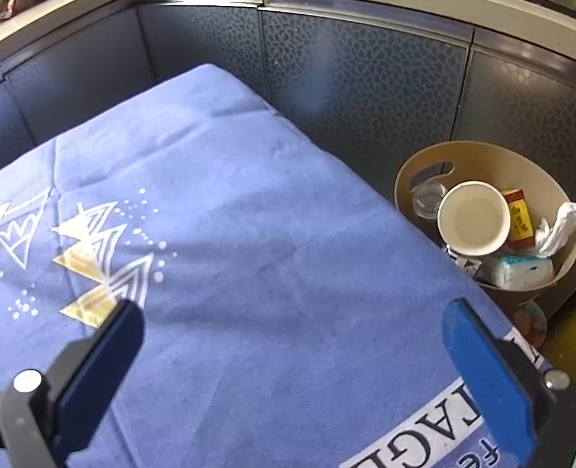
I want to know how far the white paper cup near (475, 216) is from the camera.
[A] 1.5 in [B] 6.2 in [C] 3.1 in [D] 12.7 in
[D]

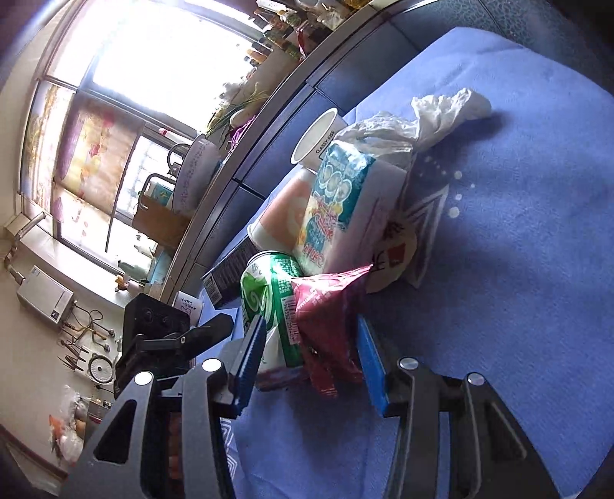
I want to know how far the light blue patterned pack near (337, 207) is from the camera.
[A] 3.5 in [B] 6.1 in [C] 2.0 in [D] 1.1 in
[B]

